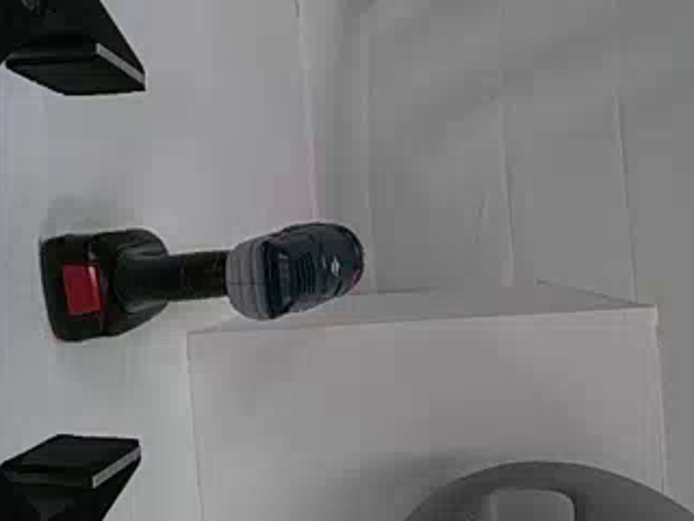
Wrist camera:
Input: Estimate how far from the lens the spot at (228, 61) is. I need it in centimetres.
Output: around 59.8 cm
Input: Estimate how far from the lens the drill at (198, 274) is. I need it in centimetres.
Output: around 27.3 cm
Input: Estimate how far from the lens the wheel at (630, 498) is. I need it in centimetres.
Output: around 29.8 cm
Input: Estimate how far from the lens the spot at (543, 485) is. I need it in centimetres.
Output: around 31.7 cm
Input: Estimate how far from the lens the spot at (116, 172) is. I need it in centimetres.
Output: around 35.7 cm
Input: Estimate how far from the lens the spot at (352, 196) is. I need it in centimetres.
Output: around 98.0 cm
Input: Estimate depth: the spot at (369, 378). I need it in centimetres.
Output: around 40.5 cm
